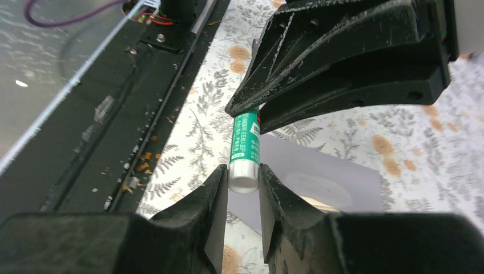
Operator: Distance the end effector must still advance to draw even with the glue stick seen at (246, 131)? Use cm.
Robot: approximately 2.5 cm
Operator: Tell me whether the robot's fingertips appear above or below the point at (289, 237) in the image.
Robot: above
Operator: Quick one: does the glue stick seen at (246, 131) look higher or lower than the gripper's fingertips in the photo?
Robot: higher
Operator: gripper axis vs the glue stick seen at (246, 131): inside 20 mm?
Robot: yes
